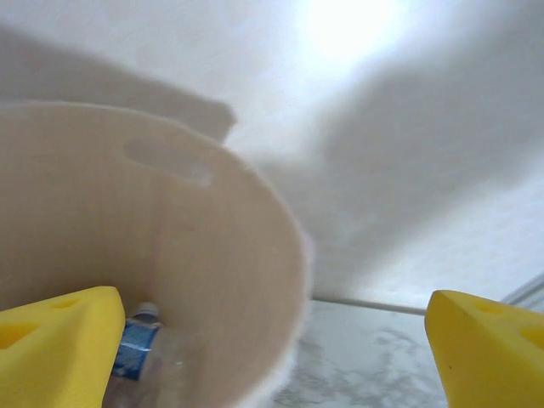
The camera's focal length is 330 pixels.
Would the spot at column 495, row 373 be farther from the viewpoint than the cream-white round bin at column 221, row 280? No.
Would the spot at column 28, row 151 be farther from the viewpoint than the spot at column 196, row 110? No.
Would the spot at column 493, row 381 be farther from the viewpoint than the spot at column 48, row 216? No.
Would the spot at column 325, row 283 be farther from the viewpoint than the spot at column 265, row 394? Yes.
